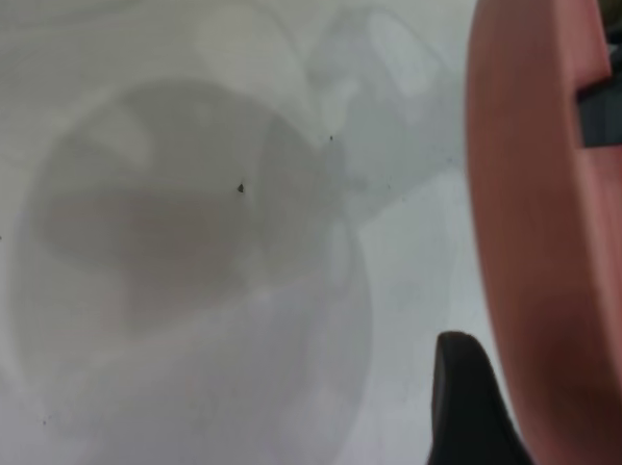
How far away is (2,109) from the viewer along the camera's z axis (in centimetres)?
22.7

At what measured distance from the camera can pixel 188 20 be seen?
0.273m

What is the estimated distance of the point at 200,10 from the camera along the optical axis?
0.276 meters

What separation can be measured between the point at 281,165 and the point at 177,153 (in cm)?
5.2

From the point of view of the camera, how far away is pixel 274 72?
0.298m

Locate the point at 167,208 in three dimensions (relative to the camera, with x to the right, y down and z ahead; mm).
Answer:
(-58, -10, 258)

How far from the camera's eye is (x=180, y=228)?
26.1 cm

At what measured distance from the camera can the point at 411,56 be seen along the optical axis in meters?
0.361

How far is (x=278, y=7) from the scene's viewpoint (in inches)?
11.94

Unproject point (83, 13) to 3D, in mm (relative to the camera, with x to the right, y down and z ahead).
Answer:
(-86, -84, 247)

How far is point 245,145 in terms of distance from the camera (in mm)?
285

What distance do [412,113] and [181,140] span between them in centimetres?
14.5

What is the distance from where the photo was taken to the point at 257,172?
287 mm

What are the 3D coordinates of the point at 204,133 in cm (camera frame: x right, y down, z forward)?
(-4.5, -4.2, 27.2)
